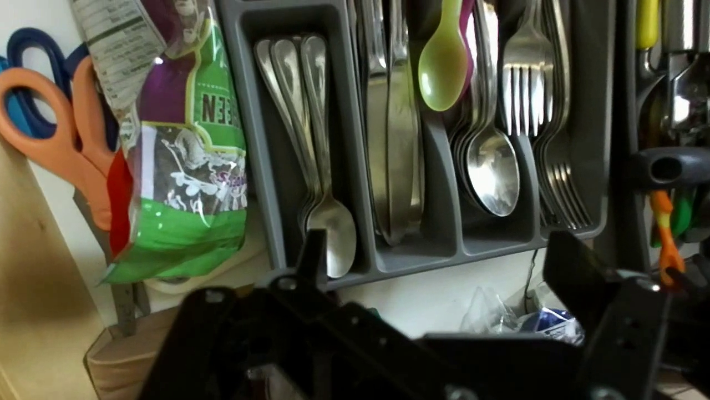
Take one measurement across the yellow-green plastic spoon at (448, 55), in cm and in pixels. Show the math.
Actual size ≈ 3.2 cm
Opposite edges: (421, 52), (467, 58)
Size in the image = sqrt((467 - 421)^2 + (58 - 52)^2) = 46 px
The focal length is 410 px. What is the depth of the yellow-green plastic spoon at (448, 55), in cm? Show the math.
Distance from the camera = focal length * actual size / size in the image = 410 * 3.2 / 46 = 28.5 cm
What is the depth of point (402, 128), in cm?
29.5
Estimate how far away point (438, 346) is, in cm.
9.3
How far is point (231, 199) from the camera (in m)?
0.237
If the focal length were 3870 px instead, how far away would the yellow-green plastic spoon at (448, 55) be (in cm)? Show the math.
Distance from the camera = focal length * actual size / size in the image = 3870 * 3.2 / 46 = 269.2 cm
